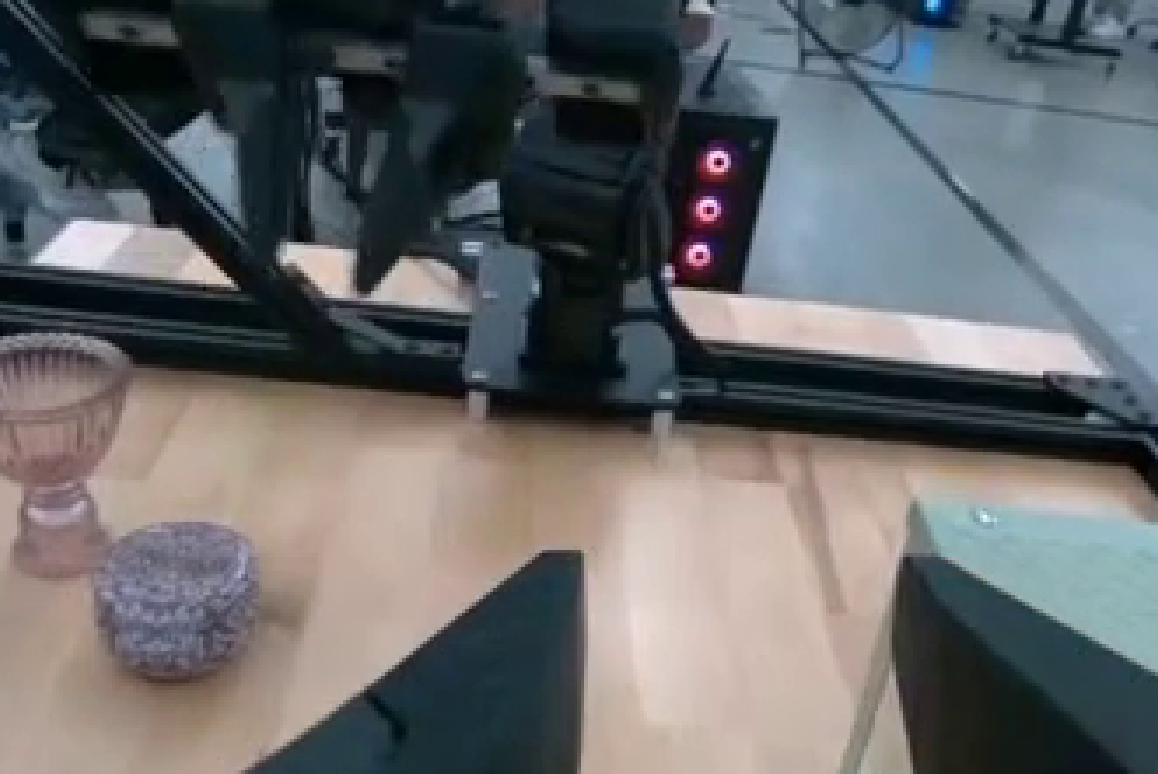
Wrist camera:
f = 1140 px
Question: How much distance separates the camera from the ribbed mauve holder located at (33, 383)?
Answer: About 47 centimeters.

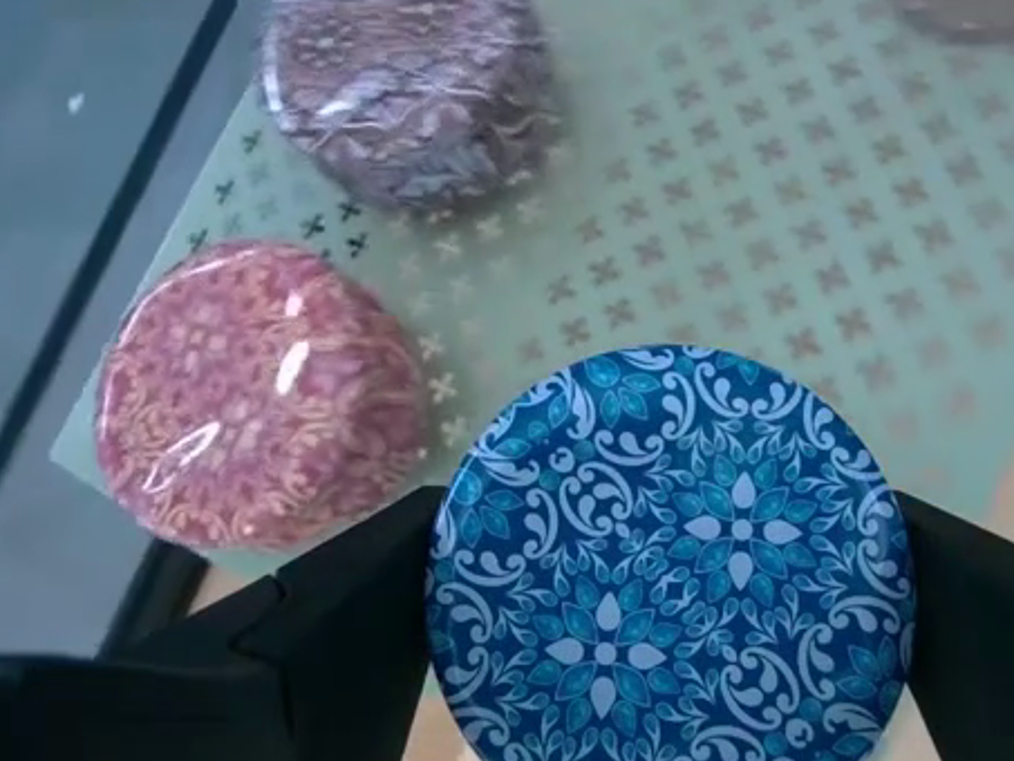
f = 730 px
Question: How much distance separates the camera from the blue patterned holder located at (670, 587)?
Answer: About 9 centimeters.

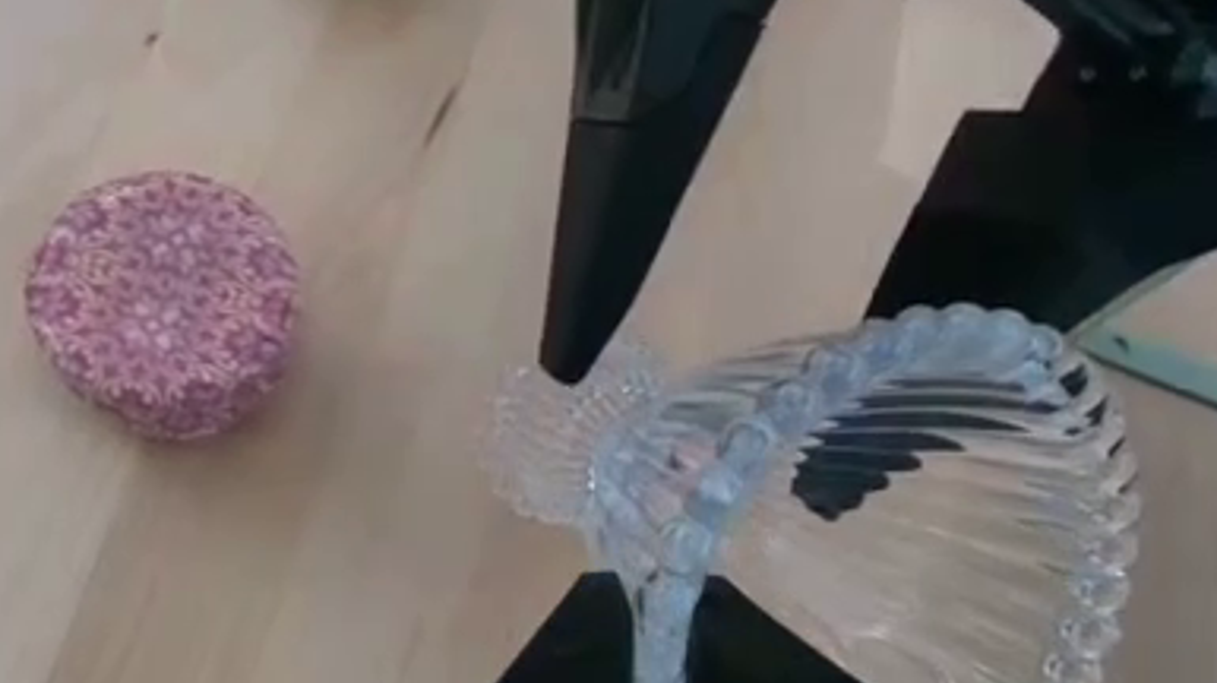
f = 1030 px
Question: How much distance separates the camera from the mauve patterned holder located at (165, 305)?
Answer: About 24 centimeters.

